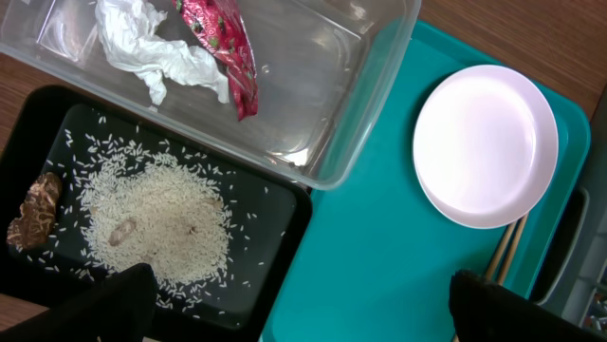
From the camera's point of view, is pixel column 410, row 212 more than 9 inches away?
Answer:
yes
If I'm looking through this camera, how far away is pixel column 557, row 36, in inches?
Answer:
The camera is 15.2 inches from pixel column 557, row 36.
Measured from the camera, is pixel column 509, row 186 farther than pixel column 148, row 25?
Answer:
yes
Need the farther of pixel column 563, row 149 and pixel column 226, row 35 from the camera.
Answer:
It's pixel column 563, row 149.
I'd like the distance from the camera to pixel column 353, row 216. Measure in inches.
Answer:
Approximately 13.8 inches.
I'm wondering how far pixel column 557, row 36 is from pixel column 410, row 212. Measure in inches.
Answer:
That's roughly 11.6 inches.
